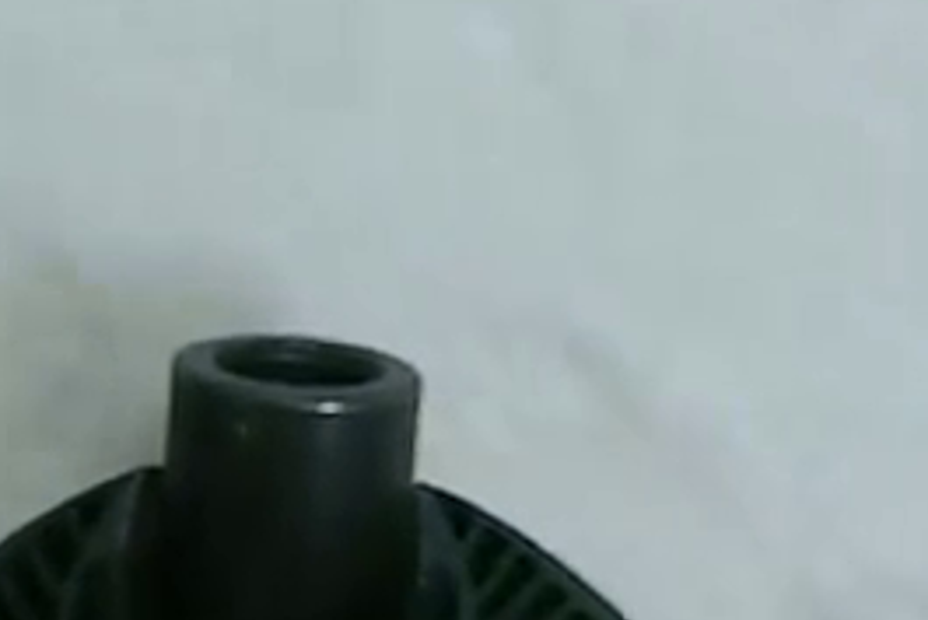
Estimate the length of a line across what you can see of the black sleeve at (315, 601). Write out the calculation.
True span ~ 1.9 cm
Edges: (163, 587), (411, 611)
Apparent span = sqrt((411 - 163)**2 + (611 - 587)**2) = 249 px
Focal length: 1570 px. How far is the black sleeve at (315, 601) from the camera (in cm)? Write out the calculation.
Depth = focal length * true span / apparent span = 1570 * 1.9 / 249 = 12.0 cm
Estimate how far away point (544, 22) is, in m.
0.137
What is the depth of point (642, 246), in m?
0.139
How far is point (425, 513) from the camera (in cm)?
12.5
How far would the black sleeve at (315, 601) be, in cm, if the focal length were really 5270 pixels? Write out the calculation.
Depth = focal length * true span / apparent span = 5270 * 1.9 / 249 = 40.2 cm
